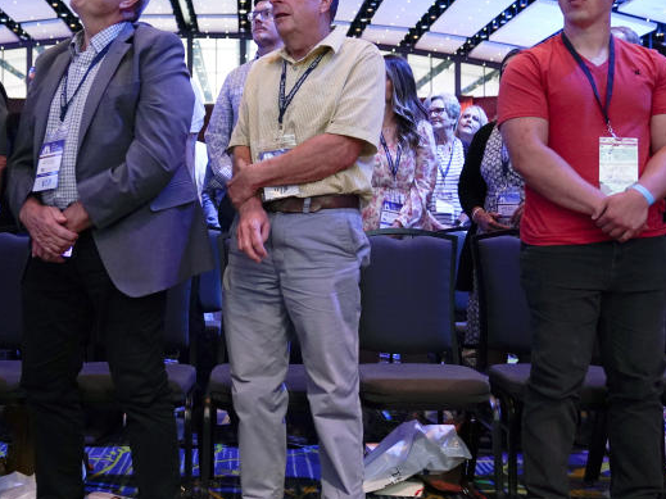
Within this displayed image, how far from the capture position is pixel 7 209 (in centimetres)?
348

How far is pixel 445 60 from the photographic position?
18108mm

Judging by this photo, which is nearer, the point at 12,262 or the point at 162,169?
the point at 162,169

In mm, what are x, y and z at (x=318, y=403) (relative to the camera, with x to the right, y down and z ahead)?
(-43, 419, 2146)

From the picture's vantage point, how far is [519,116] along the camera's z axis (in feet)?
7.55

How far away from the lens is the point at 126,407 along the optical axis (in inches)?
83.1

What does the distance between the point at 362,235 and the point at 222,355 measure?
0.93 metres

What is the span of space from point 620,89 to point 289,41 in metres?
0.94

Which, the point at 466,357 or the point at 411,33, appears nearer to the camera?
the point at 466,357

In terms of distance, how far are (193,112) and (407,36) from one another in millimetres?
15536

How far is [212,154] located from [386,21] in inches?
534

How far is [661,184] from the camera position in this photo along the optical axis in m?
2.23

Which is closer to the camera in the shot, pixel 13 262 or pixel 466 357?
pixel 13 262

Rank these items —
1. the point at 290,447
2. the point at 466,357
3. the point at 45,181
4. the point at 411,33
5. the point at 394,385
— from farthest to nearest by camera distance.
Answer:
the point at 411,33 > the point at 466,357 > the point at 290,447 > the point at 394,385 > the point at 45,181

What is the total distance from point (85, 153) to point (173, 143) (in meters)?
0.25

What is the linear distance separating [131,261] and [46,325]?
0.34 m

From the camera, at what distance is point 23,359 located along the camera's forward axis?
2.13 meters

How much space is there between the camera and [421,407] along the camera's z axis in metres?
2.46

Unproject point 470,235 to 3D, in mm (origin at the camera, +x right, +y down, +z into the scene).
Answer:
(552, -60, 3264)

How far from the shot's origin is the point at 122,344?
2.07 m

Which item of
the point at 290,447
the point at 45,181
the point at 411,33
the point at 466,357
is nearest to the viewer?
the point at 45,181

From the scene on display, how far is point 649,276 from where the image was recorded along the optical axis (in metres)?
2.29

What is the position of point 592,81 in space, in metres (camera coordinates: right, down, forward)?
(0.73, -0.48, 2.28)
